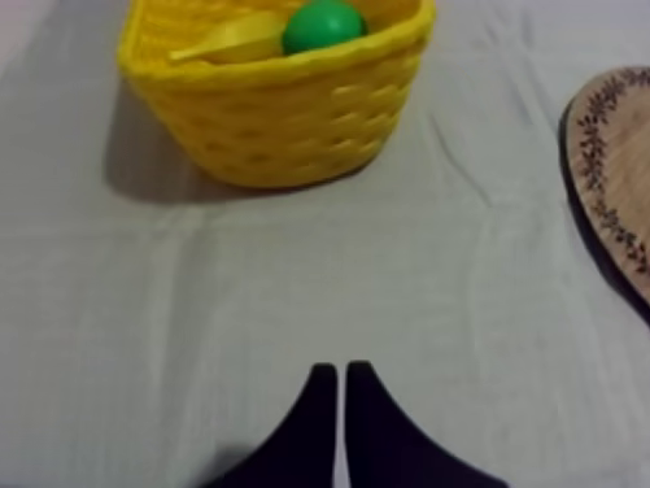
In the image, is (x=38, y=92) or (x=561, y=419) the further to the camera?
(x=38, y=92)

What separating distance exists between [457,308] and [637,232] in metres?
0.14

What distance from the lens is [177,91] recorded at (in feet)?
0.81

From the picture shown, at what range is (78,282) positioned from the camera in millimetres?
304

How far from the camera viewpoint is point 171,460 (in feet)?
0.77

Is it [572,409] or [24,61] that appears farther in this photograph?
[24,61]

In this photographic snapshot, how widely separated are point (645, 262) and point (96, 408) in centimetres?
34.2

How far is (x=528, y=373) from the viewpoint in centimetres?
24.6

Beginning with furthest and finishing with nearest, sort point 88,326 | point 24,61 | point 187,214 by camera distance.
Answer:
point 24,61, point 187,214, point 88,326

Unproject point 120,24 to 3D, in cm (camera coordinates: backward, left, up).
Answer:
(-50.0, 23.4, 25.2)

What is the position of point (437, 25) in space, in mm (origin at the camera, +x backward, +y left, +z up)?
(-441, -108, 210)

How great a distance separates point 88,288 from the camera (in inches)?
11.83

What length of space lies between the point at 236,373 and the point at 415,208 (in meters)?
0.15

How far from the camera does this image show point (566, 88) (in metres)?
0.38

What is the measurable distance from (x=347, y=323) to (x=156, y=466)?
13.0 cm

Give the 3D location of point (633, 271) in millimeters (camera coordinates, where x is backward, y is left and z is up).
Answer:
(-265, -189, -17)

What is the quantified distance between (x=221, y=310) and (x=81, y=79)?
31.7cm

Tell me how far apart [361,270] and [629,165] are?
217 millimetres

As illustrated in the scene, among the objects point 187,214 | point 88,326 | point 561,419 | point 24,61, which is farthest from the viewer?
point 24,61

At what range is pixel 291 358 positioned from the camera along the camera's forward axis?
264mm

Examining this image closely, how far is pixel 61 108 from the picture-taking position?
418 millimetres

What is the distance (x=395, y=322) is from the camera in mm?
272

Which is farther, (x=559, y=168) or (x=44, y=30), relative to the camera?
(x=44, y=30)
